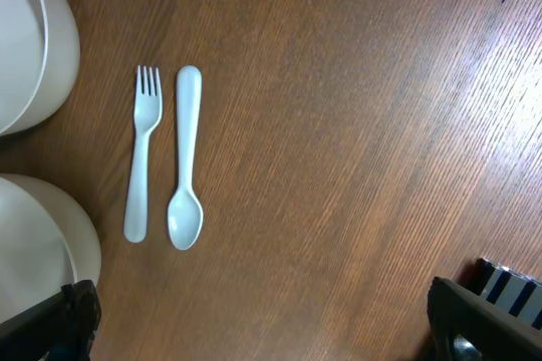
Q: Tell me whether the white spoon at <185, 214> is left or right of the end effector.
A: left
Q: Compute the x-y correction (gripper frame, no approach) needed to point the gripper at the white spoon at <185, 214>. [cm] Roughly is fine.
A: Go 6 cm to the left and 8 cm down.
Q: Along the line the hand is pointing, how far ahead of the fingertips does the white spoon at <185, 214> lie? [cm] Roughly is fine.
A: Around 18 cm to go.
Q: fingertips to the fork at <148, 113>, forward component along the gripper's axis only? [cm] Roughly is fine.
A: I'd say 21 cm.
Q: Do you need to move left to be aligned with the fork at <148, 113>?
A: Yes
